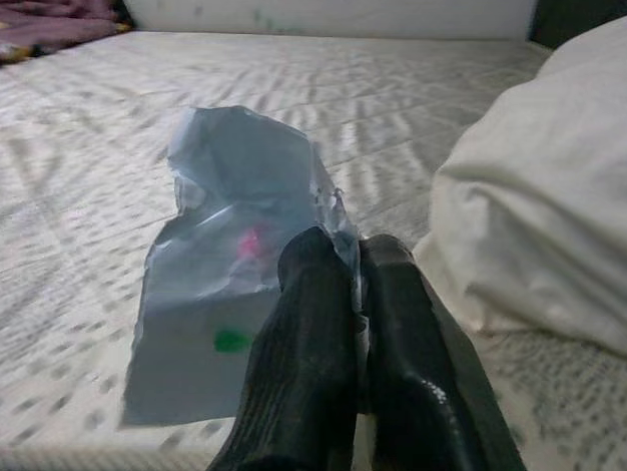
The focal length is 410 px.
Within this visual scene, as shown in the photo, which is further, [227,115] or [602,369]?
[602,369]

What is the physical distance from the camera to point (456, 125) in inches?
22.52

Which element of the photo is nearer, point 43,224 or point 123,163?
point 43,224

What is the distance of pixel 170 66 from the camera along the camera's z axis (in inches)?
34.33

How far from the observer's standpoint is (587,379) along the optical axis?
0.209 metres

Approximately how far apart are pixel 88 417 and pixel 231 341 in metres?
0.126

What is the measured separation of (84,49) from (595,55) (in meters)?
1.139

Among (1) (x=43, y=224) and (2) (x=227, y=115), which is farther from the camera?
(1) (x=43, y=224)

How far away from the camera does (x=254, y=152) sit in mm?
117

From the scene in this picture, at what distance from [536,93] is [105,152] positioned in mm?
432

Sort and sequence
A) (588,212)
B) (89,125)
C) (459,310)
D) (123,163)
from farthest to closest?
(89,125), (123,163), (459,310), (588,212)

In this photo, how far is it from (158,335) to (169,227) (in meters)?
0.031

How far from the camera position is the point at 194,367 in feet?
0.379

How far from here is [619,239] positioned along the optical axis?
18.9 cm

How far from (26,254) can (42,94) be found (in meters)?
0.511

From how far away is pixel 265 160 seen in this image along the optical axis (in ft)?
0.384

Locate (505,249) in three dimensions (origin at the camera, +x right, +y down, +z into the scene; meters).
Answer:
(0.108, 0.008, 0.228)

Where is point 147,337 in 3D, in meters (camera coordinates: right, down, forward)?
(-0.045, 0.028, 0.112)

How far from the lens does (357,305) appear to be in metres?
0.081

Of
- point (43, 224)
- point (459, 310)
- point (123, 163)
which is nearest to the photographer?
point (459, 310)

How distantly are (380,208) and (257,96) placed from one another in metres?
0.402

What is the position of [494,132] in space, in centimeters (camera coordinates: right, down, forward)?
(11.1, -6.3, 24.9)

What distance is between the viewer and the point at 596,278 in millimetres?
206
